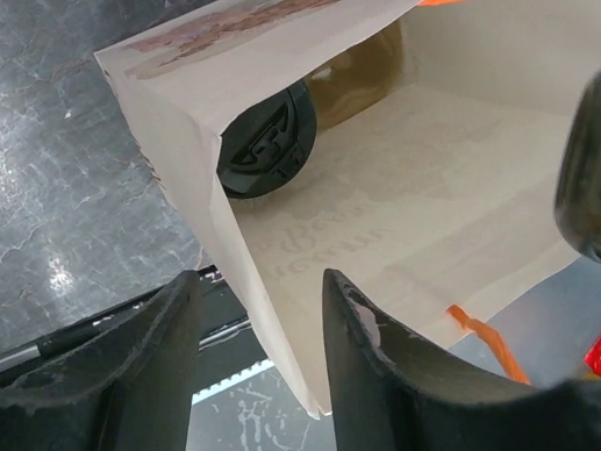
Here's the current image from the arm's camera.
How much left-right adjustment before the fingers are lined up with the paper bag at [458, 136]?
11.7 cm right
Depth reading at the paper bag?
29.7 cm
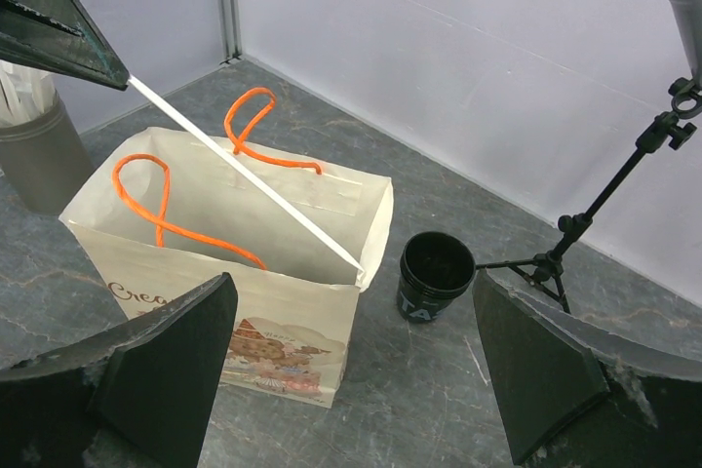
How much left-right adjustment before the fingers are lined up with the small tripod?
31.4 cm right
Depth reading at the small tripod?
39.8 cm
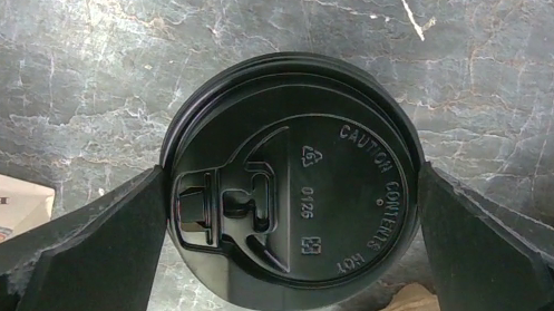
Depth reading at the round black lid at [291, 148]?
14.1 cm
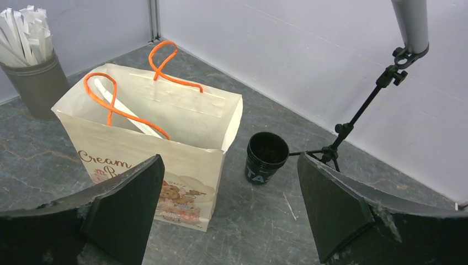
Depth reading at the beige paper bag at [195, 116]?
40.1 cm
